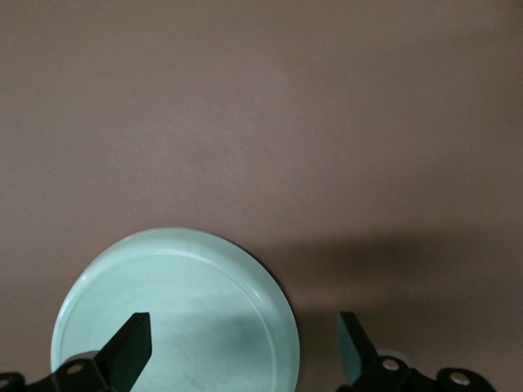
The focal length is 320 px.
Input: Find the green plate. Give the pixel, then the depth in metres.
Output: column 176, row 310, 0.219 metres
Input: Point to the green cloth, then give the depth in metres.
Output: can't see any green cloth
